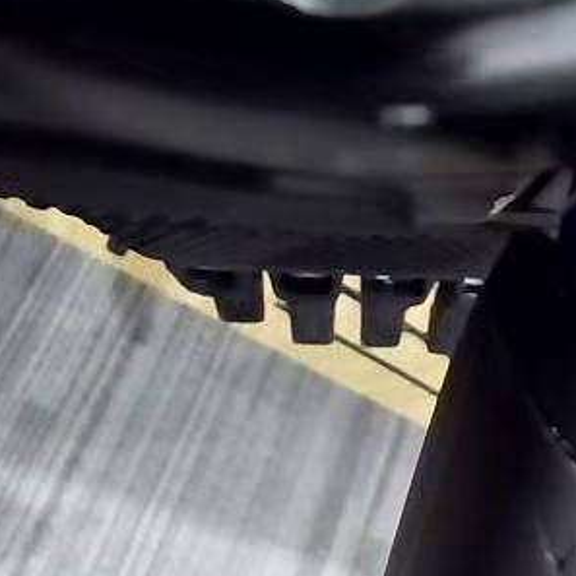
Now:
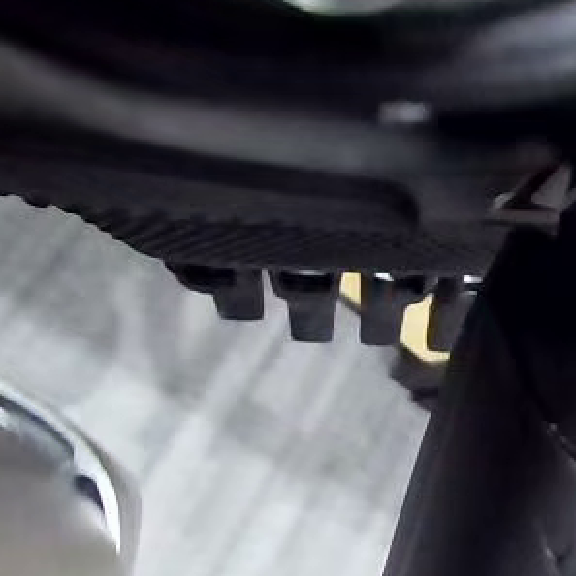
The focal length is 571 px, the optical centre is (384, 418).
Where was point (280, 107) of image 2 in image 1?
on the gripper
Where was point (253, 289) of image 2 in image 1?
on the gripper
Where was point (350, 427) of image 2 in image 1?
hidden
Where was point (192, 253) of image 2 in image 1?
on the gripper
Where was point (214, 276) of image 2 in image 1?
on the gripper
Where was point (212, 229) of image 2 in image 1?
on the gripper
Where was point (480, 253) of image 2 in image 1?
on the gripper
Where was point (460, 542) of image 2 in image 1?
on the gripper
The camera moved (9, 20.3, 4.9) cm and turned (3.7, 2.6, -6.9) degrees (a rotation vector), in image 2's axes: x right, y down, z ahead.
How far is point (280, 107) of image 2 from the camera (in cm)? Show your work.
In image 1: it moves with the camera, so can't triangulate
Estimated depth ≈ 4.5 cm
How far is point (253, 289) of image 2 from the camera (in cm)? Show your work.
In image 1: it moves with the camera, so can't triangulate
Estimated depth ≈ 11.8 cm
